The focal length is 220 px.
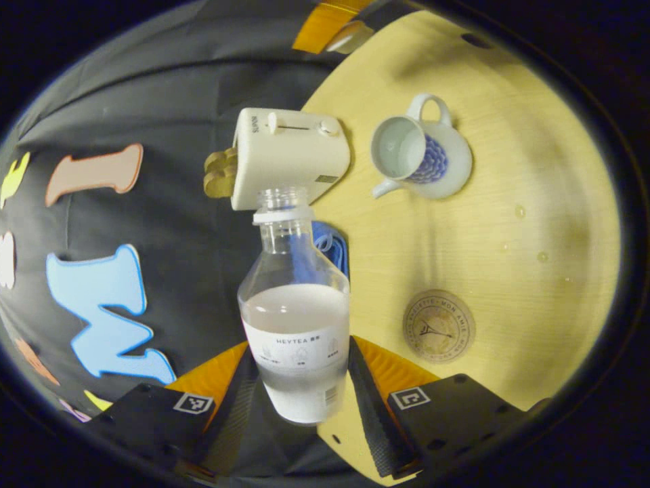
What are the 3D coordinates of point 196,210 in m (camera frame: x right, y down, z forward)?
(-0.258, -0.080, 0.378)

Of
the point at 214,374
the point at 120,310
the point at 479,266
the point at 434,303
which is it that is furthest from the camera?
the point at 120,310

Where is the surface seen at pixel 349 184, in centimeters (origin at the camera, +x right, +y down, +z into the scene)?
(4.3, -11.2, 34.4)

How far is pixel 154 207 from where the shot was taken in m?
0.331

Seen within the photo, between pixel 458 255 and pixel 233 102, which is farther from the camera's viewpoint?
pixel 233 102

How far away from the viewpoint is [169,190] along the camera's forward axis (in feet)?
1.122

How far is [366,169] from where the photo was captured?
0.995 feet

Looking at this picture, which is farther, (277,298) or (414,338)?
(414,338)

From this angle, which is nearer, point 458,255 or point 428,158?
point 428,158

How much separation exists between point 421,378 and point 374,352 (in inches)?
1.54

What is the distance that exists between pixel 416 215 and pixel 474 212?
7.7 centimetres

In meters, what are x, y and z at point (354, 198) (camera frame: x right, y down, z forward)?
(0.048, -0.083, 0.337)

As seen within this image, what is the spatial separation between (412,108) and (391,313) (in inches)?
10.98

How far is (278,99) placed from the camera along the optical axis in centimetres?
42.9

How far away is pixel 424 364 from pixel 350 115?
43.7cm

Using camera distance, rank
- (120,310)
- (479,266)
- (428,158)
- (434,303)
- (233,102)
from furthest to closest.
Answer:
1. (233,102)
2. (120,310)
3. (434,303)
4. (479,266)
5. (428,158)

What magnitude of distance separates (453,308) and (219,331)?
1.444 ft

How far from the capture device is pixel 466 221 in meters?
0.182

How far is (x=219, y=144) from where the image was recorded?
1.210ft

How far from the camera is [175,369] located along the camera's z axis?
0.331 metres

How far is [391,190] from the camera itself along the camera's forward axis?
0.196 m

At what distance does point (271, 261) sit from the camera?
10.4 cm

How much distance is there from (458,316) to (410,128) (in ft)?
0.691
